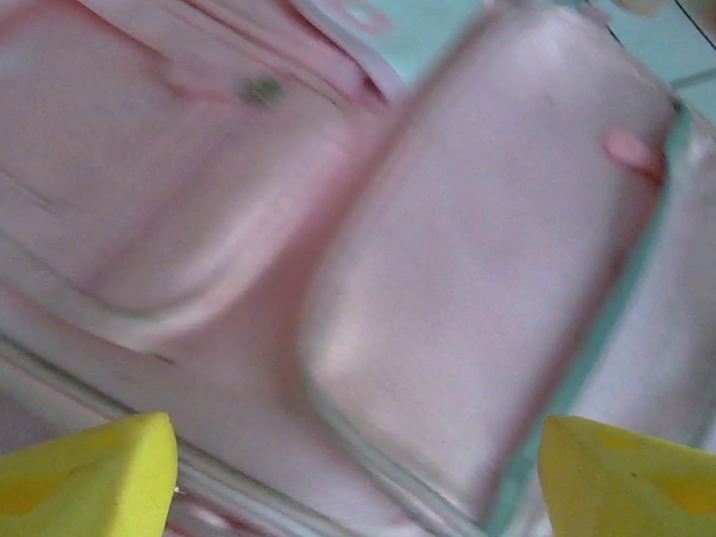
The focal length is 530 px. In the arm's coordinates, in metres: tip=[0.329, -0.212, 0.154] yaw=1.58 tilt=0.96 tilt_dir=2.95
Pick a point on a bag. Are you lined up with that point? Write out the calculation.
Bag: at (285, 214)
Going straight down, the gripper lands at: (299, 465)
Offset right in the image ≈ -0.010 m
Offset up in the image ≈ 0.072 m
Image right, in the arm's axes = (cos(yaw), sin(yaw)) = (cos(1.58), sin(1.58)) = (-0.009, 1.000)
Image up, in the arm's axes = (-sin(yaw), cos(yaw)) = (-1.000, -0.009)
Move = offset right · image right + offset up · image up = -0.010 · (-0.009, 1.000) + 0.072 · (-1.000, -0.009) = (-0.072, -0.011) m
Goal = tip + move = (0.329, -0.212) + (-0.072, -0.011) = (0.257, -0.223) m
Distance to move = √((-0.072)² + (-0.011)²) = 0.073 m
Lined up (within 0.02 m)? 0.073 ≥ 0.02, so no
